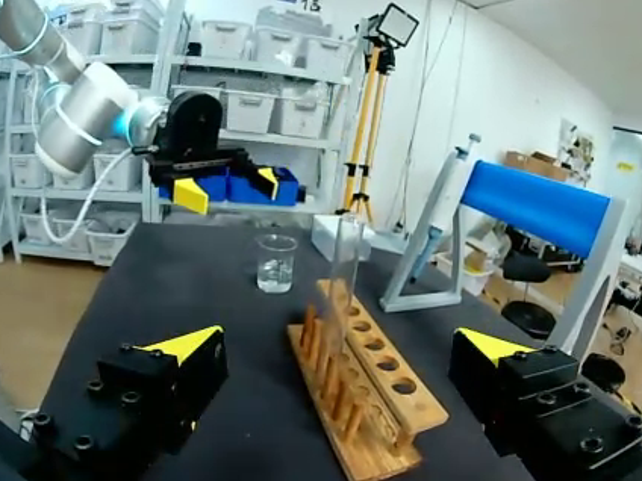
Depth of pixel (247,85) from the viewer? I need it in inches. About 79.1 in
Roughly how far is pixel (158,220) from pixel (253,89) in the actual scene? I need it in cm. About 109.6 cm
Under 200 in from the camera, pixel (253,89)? Yes
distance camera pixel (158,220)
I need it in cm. About 180.2 cm
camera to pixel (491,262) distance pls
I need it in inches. About 96.3 in
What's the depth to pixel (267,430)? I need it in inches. About 10.6 in
